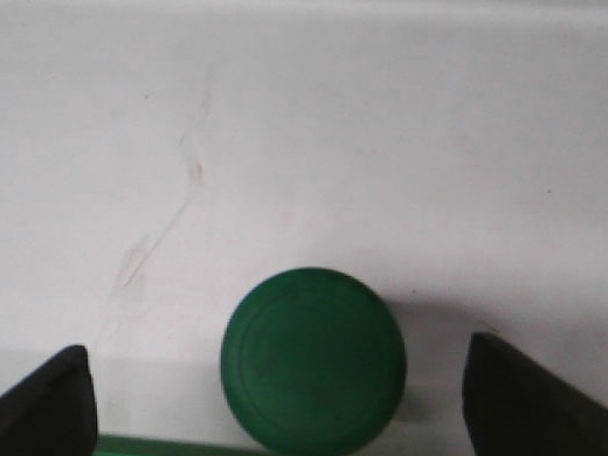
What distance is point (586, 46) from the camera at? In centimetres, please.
~20.2cm

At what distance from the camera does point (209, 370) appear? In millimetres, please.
~179mm

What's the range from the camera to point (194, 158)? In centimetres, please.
~19.7cm

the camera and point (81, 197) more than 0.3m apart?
no

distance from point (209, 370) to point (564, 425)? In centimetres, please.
~11.8cm

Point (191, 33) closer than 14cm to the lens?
no

